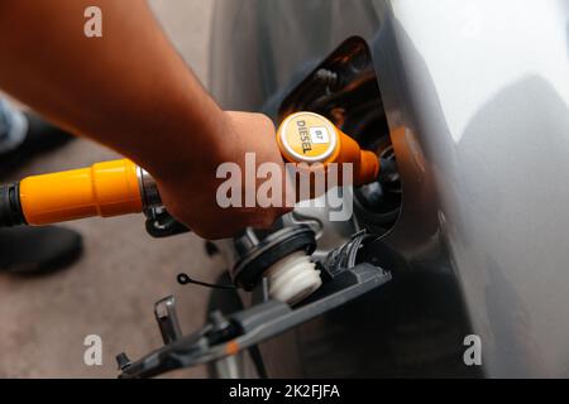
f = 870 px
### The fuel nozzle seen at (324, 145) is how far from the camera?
34.9 inches.

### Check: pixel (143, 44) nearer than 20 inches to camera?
No.

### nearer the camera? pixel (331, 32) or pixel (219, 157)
Pixel (219, 157).

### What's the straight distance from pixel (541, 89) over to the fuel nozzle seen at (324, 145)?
8.6 inches.

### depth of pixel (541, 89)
33.0 inches.

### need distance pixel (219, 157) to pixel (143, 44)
5.5 inches.

